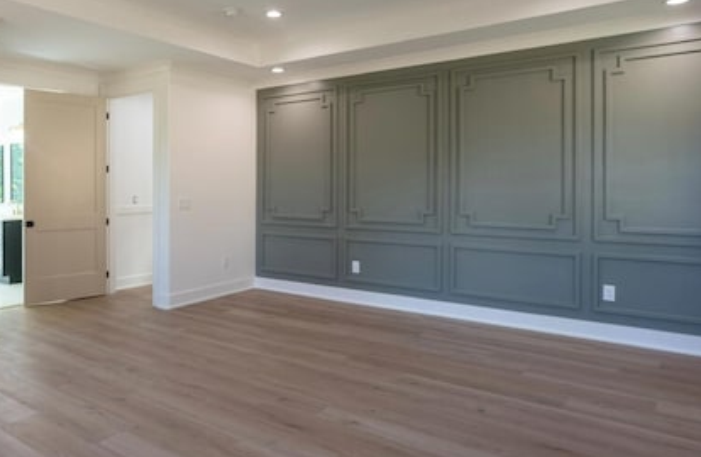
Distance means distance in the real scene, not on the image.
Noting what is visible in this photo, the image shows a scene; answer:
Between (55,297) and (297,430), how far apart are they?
396cm

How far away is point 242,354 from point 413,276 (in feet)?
6.69

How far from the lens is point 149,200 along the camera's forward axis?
6.53 metres

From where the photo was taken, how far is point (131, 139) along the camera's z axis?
622 cm

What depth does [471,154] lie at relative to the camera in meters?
4.83

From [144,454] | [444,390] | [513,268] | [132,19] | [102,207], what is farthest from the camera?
[102,207]

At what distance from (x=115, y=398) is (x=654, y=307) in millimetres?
3951

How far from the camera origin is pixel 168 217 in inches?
204

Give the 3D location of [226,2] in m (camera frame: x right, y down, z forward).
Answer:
(-1.08, -1.95, 4.15)

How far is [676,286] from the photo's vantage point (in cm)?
412

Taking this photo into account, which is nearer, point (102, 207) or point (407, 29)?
point (407, 29)

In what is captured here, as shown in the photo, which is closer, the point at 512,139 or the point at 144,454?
the point at 144,454

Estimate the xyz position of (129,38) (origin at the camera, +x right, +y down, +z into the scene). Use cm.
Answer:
(-193, -166, 416)

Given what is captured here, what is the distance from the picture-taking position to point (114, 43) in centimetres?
430

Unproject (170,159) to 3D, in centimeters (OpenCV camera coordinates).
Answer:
(-189, -72, 514)

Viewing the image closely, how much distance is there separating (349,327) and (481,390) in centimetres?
158

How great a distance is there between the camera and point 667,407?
3182 mm

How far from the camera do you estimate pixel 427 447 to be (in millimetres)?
2648

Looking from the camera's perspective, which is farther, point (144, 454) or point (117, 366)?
point (117, 366)

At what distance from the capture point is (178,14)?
4362 millimetres

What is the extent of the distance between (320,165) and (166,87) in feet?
6.12

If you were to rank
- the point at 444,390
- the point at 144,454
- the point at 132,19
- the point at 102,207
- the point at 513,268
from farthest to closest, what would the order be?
the point at 102,207 → the point at 513,268 → the point at 132,19 → the point at 444,390 → the point at 144,454

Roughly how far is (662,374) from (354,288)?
2.86 m
